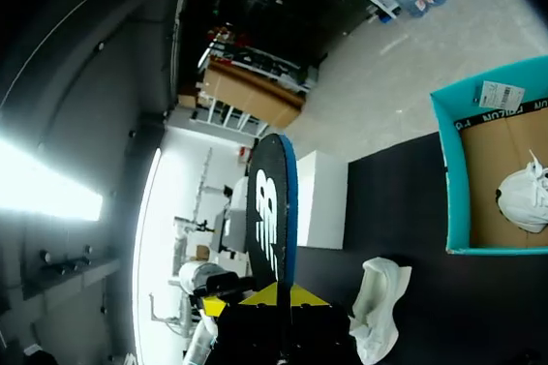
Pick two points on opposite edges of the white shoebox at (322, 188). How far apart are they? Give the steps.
Physical span ≈ 29.8 cm
Edge pixels: (322, 153), (322, 247)
Span in pixels = 247 - 153 = 94 px
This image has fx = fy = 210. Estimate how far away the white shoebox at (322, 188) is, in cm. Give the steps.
Distance from the camera = focal length × physical span / span in pixels = 210 × 29.8 / 94 = 66.6 cm
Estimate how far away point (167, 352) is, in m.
3.789
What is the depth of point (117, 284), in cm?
354.7
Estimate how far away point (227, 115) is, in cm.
437.4
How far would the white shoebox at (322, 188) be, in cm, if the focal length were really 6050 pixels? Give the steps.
Distance from the camera = focal length × physical span / span in pixels = 6050 × 29.8 / 94 = 1918.0 cm
